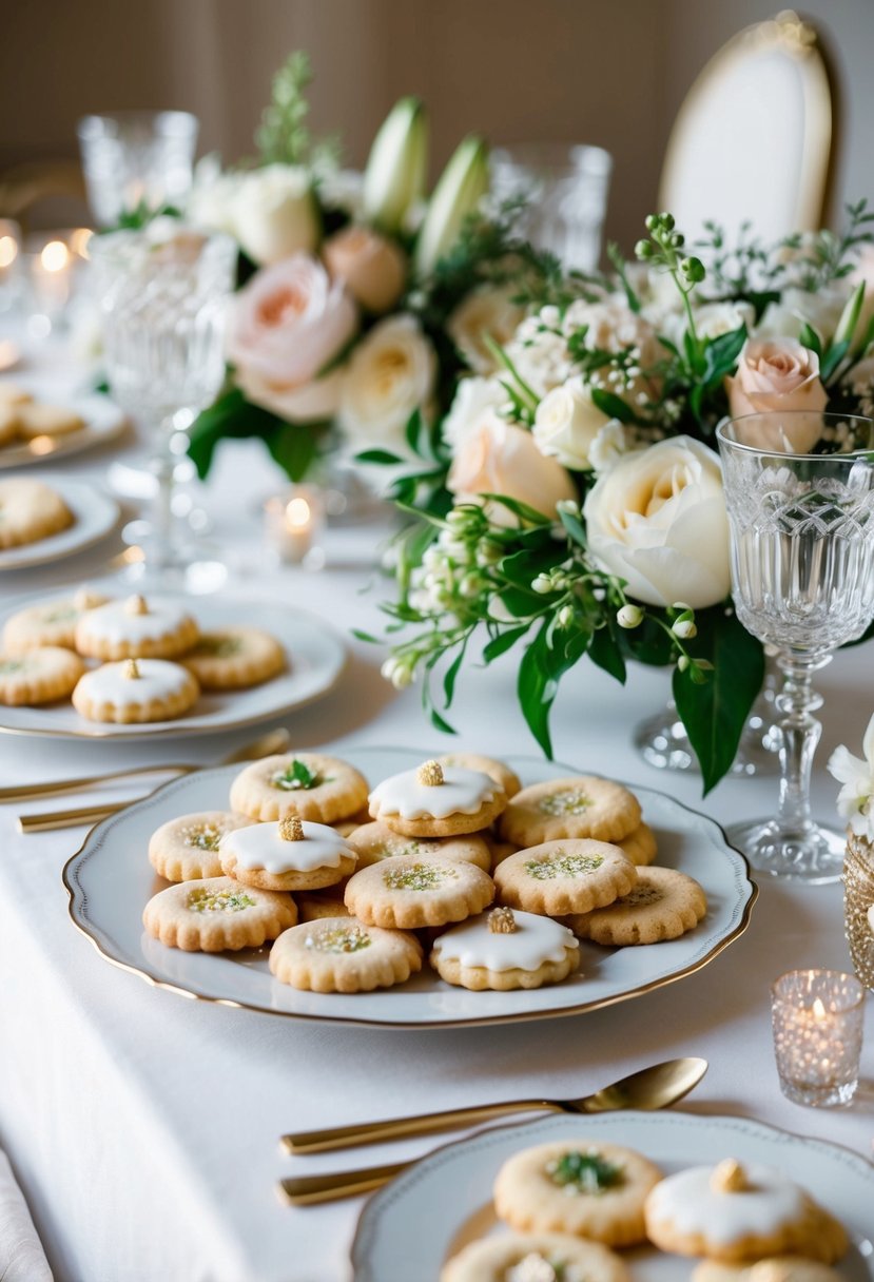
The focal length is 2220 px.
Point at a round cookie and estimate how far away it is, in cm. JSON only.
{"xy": [739, 1215], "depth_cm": 70.1}
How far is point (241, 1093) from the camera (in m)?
0.807
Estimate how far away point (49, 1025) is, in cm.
88.5
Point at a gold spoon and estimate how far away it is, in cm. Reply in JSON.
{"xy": [368, 1180], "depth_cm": 75.5}
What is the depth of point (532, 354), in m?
1.074
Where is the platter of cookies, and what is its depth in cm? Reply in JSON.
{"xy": [408, 886], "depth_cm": 85.7}
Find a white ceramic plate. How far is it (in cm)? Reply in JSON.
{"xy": [423, 998], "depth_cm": 82.6}
